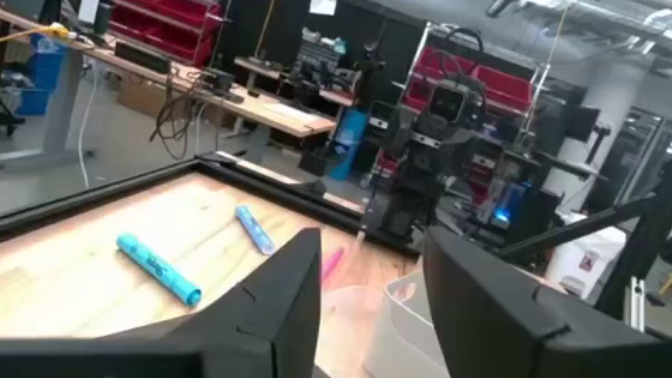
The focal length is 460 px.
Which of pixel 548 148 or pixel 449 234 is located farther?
pixel 548 148

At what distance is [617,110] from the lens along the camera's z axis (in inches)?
173.31

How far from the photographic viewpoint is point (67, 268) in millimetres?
419

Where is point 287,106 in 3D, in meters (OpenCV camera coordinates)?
(-0.272, -0.461, 2.532)

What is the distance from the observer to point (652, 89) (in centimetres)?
435.7

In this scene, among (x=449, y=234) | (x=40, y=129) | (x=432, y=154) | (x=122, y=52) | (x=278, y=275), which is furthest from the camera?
(x=40, y=129)

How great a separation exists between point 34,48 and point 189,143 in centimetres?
110.8

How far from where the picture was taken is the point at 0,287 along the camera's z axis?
1.206 ft

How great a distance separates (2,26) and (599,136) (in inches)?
182.19

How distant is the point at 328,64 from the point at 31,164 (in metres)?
2.873

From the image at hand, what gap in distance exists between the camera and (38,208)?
0.468 metres

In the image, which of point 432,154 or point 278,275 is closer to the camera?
point 278,275

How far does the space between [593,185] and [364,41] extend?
2.632 m

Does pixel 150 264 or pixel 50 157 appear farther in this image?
pixel 50 157

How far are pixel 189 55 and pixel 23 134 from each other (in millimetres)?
2152

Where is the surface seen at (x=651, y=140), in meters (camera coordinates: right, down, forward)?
(3.016, -0.467, 4.335)

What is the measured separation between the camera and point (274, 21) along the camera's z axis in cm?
481.7

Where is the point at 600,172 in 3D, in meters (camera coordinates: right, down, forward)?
(2.516, -0.157, 4.333)

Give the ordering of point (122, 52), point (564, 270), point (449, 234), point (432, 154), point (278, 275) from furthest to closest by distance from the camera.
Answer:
point (564, 270) → point (122, 52) → point (432, 154) → point (449, 234) → point (278, 275)

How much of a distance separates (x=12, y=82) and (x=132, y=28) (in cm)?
226.3

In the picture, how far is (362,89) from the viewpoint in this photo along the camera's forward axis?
179.39 inches

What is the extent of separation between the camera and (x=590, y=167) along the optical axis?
4.158 m

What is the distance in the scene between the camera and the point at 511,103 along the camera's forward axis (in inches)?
175.95
